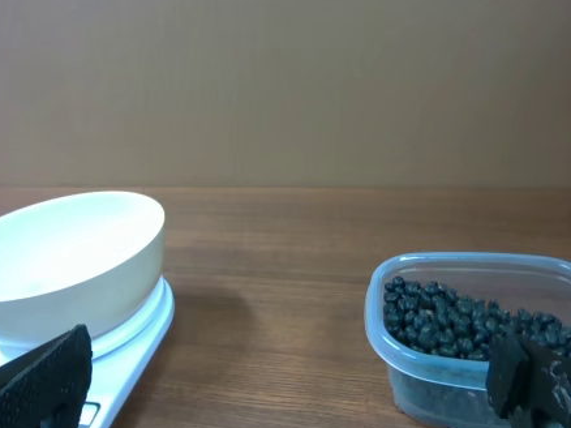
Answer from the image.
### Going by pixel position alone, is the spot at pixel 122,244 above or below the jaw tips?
Above.

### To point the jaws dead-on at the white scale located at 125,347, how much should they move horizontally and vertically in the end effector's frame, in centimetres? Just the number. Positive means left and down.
13.3, 16.8

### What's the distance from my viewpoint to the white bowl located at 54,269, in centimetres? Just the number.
39.0

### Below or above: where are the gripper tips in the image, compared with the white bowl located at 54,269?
Below.

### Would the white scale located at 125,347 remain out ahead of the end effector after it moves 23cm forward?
No.

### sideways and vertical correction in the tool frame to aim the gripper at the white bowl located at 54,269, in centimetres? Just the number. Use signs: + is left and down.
22.7, 15.1

